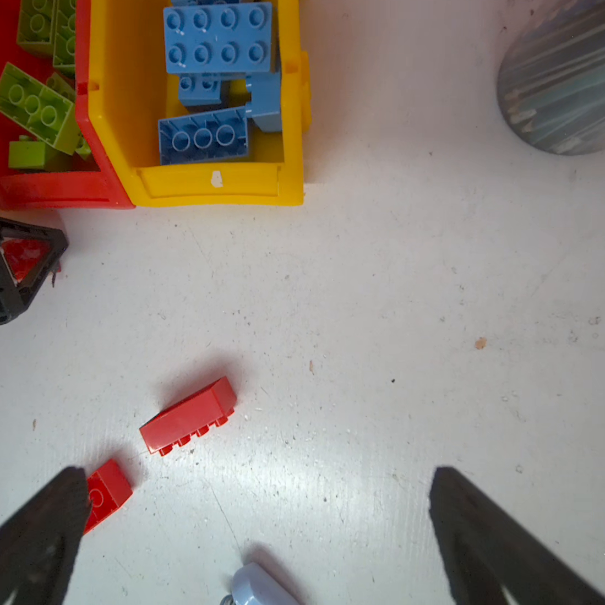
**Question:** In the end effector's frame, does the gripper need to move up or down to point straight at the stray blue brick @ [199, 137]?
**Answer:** up

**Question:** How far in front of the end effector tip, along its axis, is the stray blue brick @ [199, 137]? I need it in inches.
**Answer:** 8.3 in

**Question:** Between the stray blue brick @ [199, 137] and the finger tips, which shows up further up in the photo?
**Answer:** the stray blue brick @ [199, 137]

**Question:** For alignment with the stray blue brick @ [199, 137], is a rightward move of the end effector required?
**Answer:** no

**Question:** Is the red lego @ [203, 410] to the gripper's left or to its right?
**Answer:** left

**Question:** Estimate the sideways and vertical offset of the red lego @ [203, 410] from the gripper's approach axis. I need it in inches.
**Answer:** left by 1.2 in and down by 4.0 in

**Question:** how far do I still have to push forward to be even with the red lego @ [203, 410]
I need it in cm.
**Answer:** 12.6 cm

